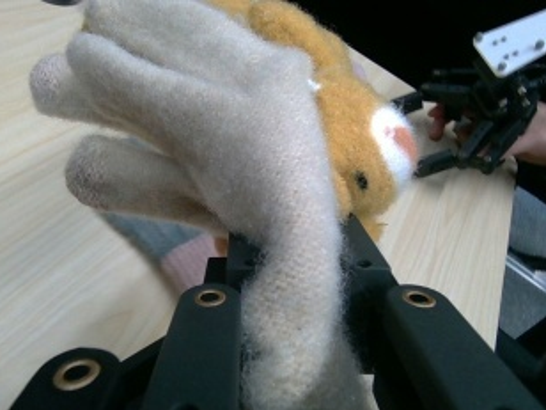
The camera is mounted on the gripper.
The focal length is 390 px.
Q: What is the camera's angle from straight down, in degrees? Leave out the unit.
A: 42
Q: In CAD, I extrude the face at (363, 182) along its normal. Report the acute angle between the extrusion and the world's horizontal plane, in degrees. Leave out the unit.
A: 26
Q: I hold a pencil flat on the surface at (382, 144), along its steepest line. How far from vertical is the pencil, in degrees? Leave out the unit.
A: 61
